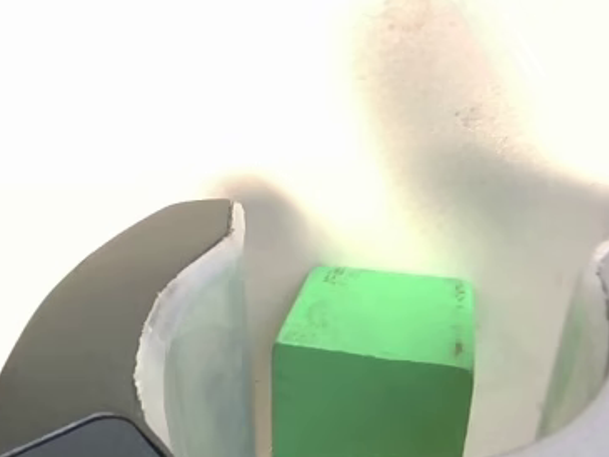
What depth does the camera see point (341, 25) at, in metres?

Maybe 0.148 m.

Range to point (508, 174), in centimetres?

Point (508, 174) sits about 15.2 cm away.

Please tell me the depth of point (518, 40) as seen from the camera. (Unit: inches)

5.6 in, roughly.

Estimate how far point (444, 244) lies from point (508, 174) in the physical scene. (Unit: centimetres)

approx 2.2 cm

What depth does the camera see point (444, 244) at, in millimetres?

It's about 161 mm away.

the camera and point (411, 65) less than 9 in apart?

yes

